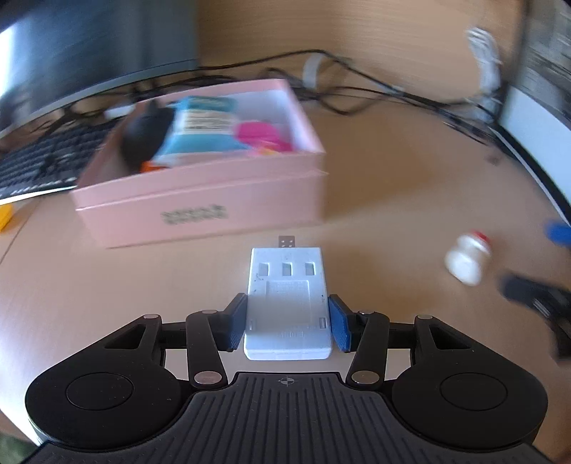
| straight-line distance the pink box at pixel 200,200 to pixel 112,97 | 44.7 cm |
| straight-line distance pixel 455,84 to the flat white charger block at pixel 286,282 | 51.2 cm |
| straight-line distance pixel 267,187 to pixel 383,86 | 34.1 cm |
